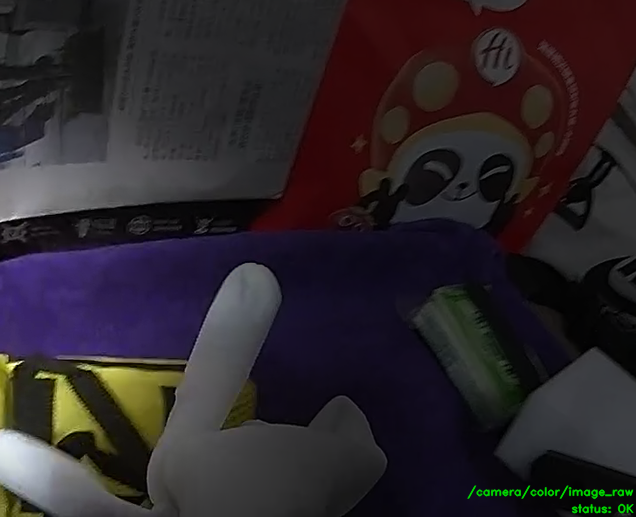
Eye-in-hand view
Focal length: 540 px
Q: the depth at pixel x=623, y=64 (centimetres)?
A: From where the picture was taken, pixel x=623, y=64 is about 31.9 cm away.
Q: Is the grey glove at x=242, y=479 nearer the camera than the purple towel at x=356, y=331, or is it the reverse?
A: When the grey glove at x=242, y=479 and the purple towel at x=356, y=331 are compared by distance to the camera, the closer is the grey glove.
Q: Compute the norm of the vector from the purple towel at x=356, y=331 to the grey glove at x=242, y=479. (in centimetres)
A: A string stretched from the purple towel at x=356, y=331 to the grey glove at x=242, y=479 would measure 18.4 cm.
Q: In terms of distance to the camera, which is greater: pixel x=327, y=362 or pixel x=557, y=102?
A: Between pixel x=327, y=362 and pixel x=557, y=102, the greater distance from the camera belongs to pixel x=557, y=102.
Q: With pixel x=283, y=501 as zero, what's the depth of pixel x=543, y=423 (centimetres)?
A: Pixel x=543, y=423 is more remote from the camera than pixel x=283, y=501 by 7.5 cm.
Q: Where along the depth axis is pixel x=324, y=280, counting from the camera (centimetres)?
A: In camera coordinates, pixel x=324, y=280 has a depth of 27.6 cm.
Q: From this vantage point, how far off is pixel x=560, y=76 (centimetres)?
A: The z-distance from the camera to pixel x=560, y=76 is 30.4 cm.
